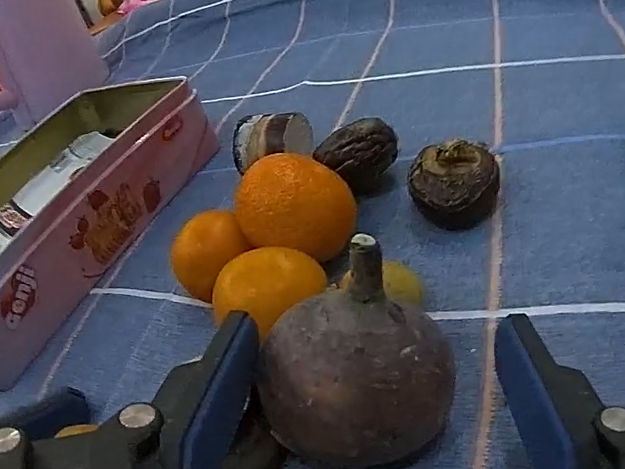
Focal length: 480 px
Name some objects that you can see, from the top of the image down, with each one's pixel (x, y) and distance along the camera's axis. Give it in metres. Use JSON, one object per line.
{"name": "dried brown mushroom", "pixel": [362, 150], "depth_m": 0.199}
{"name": "dried brown mushroom", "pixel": [454, 183], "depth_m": 0.179}
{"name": "orange fruit", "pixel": [290, 200], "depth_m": 0.167}
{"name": "orange fruit", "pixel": [208, 240], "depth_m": 0.170}
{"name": "orange fruit", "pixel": [263, 283], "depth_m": 0.143}
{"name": "yellow-green fruit", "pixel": [401, 283], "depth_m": 0.147}

